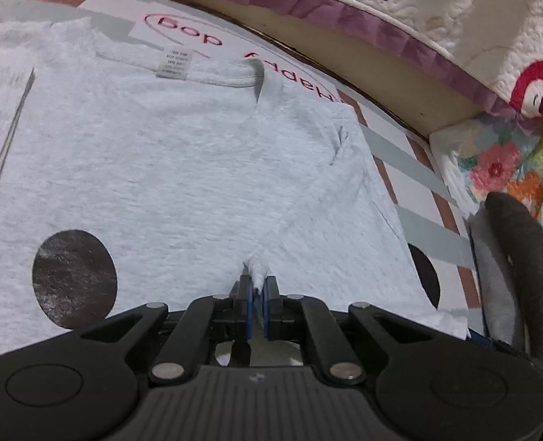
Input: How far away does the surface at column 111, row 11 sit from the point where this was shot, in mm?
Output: It's about 236 mm away.
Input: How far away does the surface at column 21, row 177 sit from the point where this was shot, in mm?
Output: It's about 121 mm away.
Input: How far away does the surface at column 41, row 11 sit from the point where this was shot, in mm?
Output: It's about 182 mm away.
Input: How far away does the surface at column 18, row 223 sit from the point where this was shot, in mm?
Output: It's about 112 mm away.
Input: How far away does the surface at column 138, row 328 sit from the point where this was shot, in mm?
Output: It's about 78 mm away.
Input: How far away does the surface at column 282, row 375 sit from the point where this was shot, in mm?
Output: It's about 62 mm away.
